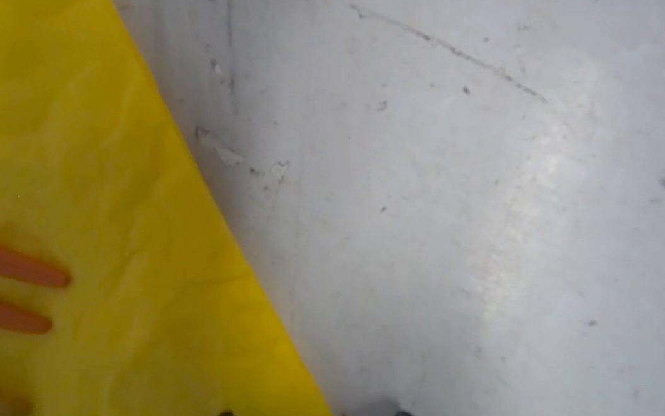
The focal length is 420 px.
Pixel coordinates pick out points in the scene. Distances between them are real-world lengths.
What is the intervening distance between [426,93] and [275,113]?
3.3 cm

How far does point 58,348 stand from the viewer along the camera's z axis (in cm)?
10.3

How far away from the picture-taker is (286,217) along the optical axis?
0.095 meters

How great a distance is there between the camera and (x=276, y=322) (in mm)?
98

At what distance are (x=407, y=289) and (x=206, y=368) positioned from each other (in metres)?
0.050

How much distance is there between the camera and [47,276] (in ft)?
0.324

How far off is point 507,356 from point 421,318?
2.0 centimetres

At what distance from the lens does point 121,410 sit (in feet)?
0.333

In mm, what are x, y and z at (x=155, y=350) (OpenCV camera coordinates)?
(-42, 32, 100)

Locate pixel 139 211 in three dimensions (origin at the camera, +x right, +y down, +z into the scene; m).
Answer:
(-0.045, 0.001, 0.097)

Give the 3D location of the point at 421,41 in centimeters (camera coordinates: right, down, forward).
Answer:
(1.8, -3.2, 8.8)

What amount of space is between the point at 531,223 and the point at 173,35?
0.086 metres

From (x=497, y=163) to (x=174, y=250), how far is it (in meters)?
0.074

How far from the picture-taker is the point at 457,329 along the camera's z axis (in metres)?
0.095

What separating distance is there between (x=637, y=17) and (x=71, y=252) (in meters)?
0.131

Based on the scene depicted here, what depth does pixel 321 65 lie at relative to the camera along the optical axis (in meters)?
0.090

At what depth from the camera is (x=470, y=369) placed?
0.096 meters

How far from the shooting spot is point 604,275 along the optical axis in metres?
0.092
